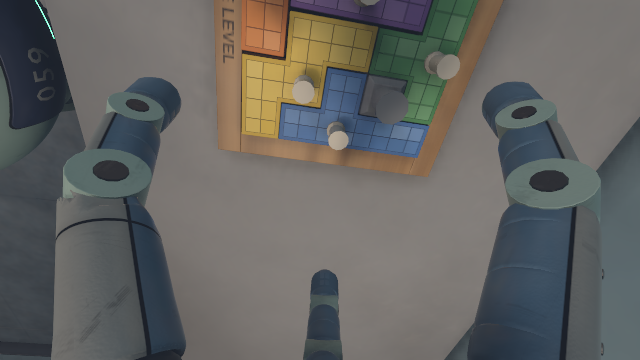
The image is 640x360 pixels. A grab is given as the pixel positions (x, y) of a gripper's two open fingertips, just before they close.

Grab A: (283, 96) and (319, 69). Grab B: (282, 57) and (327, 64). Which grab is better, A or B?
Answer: A

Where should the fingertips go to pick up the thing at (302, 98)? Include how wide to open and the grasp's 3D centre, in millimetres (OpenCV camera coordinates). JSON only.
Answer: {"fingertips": [[281, 84], [324, 89]], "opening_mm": 41, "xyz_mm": [-16, -89, 254]}

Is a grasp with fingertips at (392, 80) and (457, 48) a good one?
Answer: No

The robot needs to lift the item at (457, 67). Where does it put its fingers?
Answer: [[426, 86], [449, 39]]

